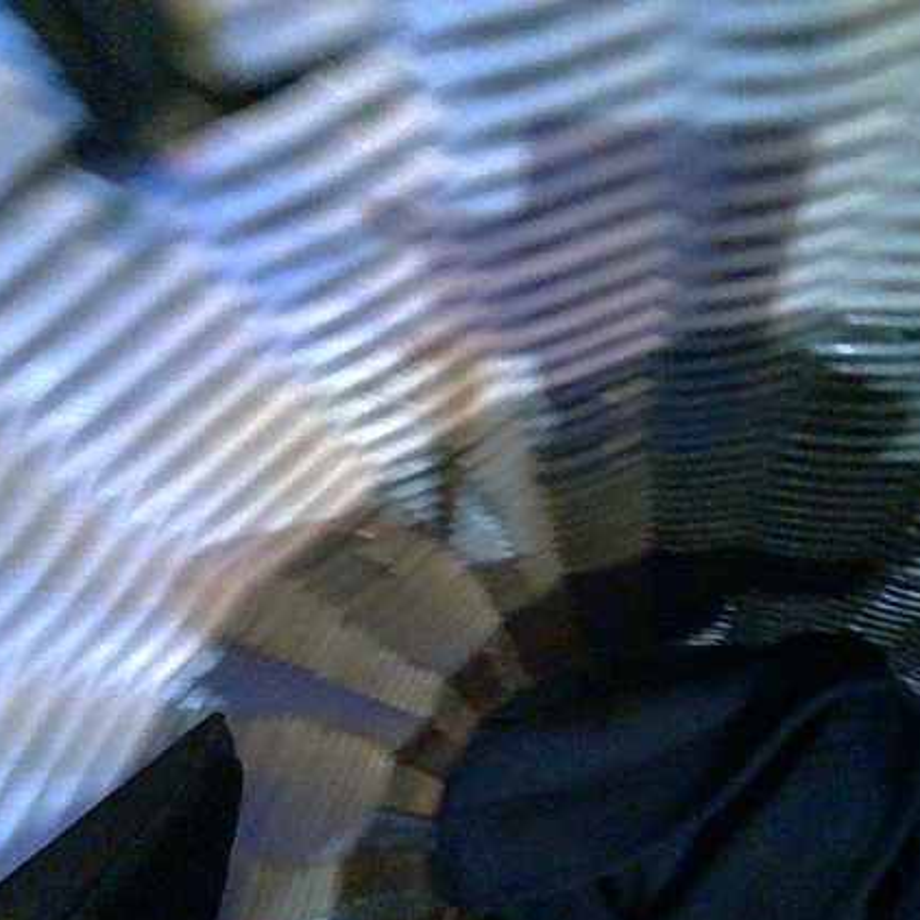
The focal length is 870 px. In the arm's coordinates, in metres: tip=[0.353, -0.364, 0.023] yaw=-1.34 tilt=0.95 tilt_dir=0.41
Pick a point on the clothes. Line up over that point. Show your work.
Clothes: at (744, 849)
Where the gripper would land: (676, 845)
Gap right in the picture ≈ 0.022 m
Gap up in the picture ≈ -0.001 m
Picture right, in the arm's axes = (cos(yaw), sin(yaw)) = (cos(-1.34), sin(-1.34)) = (0.229, -0.973)
Picture up, in the arm's axes = (-sin(yaw), cos(yaw)) = (0.973, 0.229)
Move = gap right · picture right + gap up · picture up = 0.022 · (0.229, -0.973) + (-0.001) · (0.973, 0.229) = (0.004, -0.022) m
Target = tip + move = (0.353, -0.364) + (0.004, -0.022) = (0.357, -0.386) m
Distance to move = √(0.004² + (-0.022)²) = 0.022 m
Lined up before moving (within 0.02 m)? 0.022 ≥ 0.02, so no
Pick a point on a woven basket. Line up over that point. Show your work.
Woven basket: at (131, 391)
Where the gripper would land: (676, 845)
Gap right in the picture ≈ -0.069 m
Gap up in the picture ≈ 0.054 m
Picture right, in the arm's axes = (cos(yaw), sin(yaw)) = (cos(-1.34), sin(-1.34)) = (0.229, -0.973)
Picture up, in the arm's axes = (-sin(yaw), cos(yaw)) = (0.973, 0.229)
Move = gap right · picture right + gap up · picture up = -0.069 · (0.229, -0.973) + 0.054 · (0.973, 0.229) = (0.037, 0.080) m
Target = tip + move = (0.353, -0.364) + (0.037, 0.080) = (0.390, -0.284) m
Distance to move = √(0.037² + 0.080²) = 0.088 m
Lined up before moving (within 0.02 m)? 0.088 ≥ 0.02, so no
